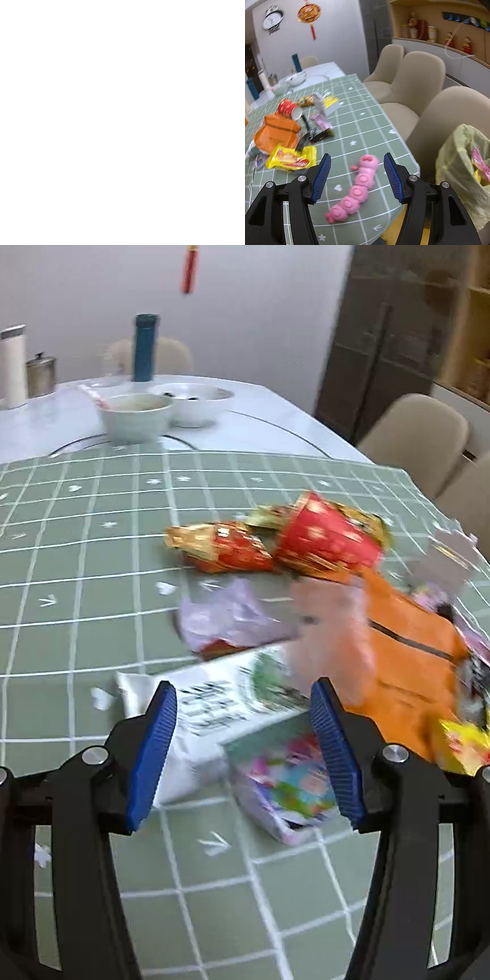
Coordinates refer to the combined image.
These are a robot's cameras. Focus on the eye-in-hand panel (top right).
the pink caterpillar toy @ <357, 190> z-depth: 6.5 inches
camera depth of the spot at pixel <349, 167>: 8.7 inches
farther target (the spot at pixel <322, 193>, the spot at pixel <407, 110>): the spot at pixel <407, 110>
which farther the spot at pixel <333, 220> vs the spot at pixel <342, 147>: the spot at pixel <342, 147>
lens-to-spot at pixel <363, 199> distance: 6.2 inches
